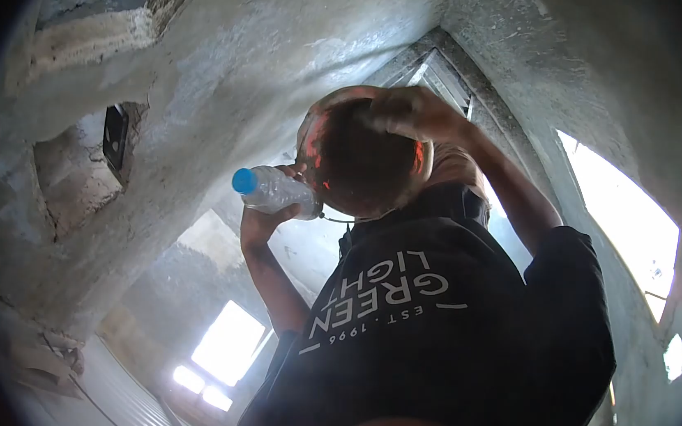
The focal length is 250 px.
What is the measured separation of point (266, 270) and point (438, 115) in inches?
13.99

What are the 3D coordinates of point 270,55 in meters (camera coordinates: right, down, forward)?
(-0.175, -0.379, 0.510)

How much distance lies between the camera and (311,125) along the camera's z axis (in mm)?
504

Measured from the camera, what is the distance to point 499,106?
72.09 inches

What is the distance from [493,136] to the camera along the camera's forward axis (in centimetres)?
209.6

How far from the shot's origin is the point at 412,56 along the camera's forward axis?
74.36 inches

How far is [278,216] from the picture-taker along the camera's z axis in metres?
0.366

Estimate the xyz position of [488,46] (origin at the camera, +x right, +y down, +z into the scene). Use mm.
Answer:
(882, -1031, 1102)

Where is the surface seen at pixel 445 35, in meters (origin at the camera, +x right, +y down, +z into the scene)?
(0.887, -1.573, 1.679)

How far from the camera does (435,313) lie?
0.216 metres

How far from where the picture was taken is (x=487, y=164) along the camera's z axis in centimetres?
29.0

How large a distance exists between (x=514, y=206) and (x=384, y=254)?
201 millimetres

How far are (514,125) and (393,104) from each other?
2.339 meters

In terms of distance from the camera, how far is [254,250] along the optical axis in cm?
39.6

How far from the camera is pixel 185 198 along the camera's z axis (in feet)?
3.122

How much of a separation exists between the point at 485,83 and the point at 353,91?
6.807 ft
